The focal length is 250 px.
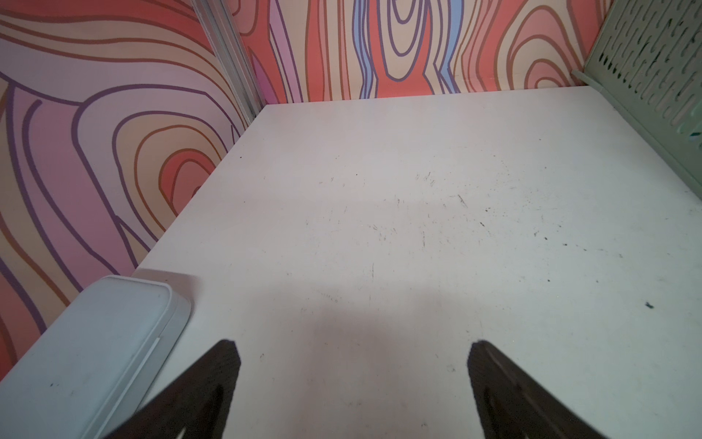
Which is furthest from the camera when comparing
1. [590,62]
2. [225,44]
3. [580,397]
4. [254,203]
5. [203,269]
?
[225,44]

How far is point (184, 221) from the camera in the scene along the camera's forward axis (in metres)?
0.280

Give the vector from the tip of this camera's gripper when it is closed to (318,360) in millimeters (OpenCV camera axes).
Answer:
(-22, 39, 68)

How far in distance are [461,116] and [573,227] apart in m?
0.194

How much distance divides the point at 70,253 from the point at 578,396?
1.319 ft

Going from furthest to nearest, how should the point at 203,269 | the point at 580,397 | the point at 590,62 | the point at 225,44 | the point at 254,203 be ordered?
the point at 225,44
the point at 590,62
the point at 254,203
the point at 203,269
the point at 580,397

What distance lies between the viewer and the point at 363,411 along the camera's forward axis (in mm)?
142

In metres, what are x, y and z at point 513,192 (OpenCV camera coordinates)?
(0.151, -0.020, 0.228)

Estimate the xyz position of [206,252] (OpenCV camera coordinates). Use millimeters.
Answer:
(-143, 33, 244)

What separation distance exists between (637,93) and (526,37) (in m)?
0.146

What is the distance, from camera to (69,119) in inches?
9.04

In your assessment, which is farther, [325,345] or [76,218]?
[76,218]

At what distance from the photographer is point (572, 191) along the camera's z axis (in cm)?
22.0

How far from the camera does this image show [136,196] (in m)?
0.284

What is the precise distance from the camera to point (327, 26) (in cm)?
37.4

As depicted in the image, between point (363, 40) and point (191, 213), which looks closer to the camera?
point (191, 213)

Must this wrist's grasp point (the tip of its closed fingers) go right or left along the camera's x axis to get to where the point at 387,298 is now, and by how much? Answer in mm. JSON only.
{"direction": "right", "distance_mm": 27}

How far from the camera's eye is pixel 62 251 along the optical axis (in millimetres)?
225

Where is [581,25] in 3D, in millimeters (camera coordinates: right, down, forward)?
(297, -231, 315)

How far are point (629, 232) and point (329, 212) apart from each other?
0.243 meters

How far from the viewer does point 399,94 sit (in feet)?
1.350

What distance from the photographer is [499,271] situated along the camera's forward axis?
0.598 feet

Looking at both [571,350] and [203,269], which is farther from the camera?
[203,269]

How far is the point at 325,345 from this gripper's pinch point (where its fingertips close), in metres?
0.081

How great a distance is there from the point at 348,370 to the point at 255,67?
0.473m

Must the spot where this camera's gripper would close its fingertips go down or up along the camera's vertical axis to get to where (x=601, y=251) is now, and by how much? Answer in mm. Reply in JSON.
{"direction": "up", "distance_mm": 26}

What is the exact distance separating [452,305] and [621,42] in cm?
35.9
